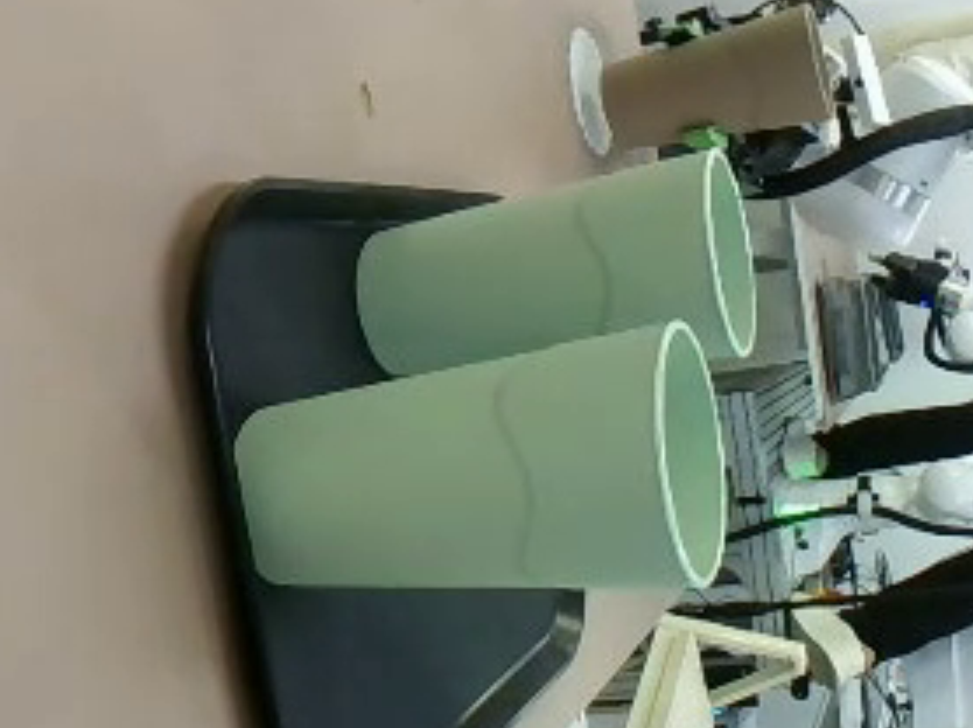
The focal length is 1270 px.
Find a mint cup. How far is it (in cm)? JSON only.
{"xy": [638, 246], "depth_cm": 46.0}
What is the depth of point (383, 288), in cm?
49.7
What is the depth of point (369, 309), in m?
0.503
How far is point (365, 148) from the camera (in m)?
0.570
